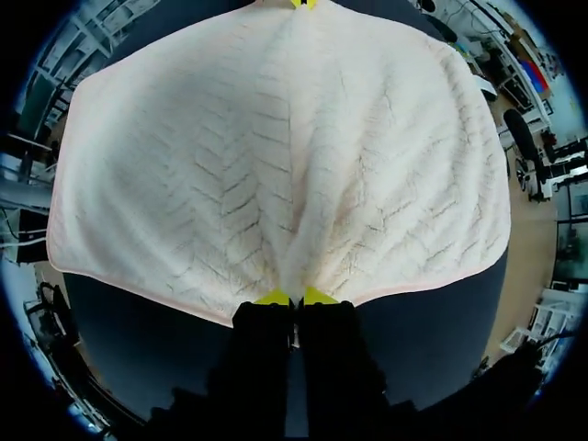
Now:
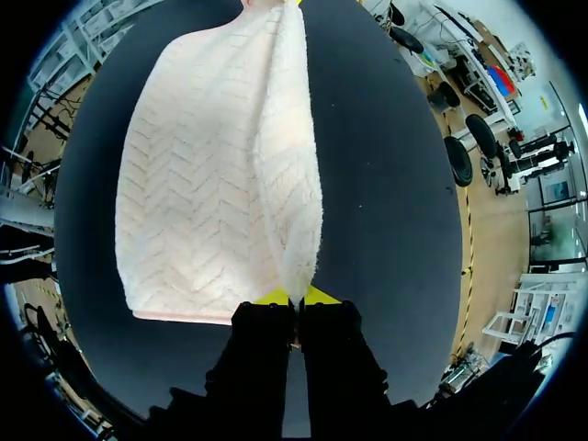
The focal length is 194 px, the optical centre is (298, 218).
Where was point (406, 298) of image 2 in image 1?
[437, 320]
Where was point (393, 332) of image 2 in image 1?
[414, 359]
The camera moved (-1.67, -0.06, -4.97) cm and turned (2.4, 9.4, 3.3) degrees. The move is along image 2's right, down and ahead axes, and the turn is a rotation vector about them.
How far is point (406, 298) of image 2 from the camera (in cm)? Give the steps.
Match in image 1: (437, 320)
Lens distortion: too large to triangulate
Depth by eye: about 20.2 cm
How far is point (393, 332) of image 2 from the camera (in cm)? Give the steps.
Match in image 1: (414, 359)
Lens distortion: too large to triangulate
Depth by eye: about 19.5 cm
